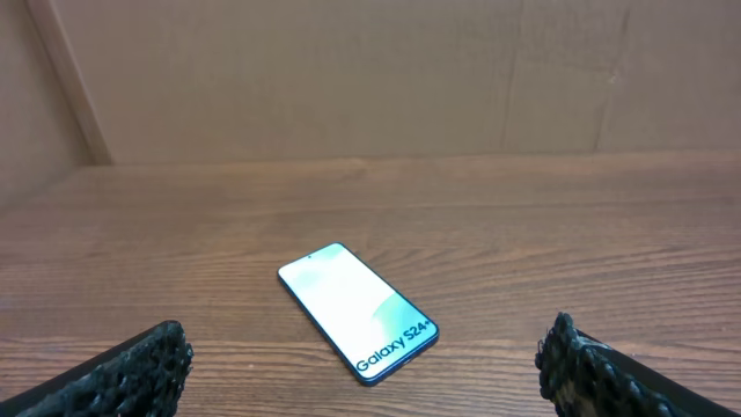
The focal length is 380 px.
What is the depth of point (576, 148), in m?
0.598
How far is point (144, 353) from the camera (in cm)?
7.8
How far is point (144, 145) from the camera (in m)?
0.635
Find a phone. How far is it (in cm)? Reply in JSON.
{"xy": [376, 329], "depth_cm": 30.0}
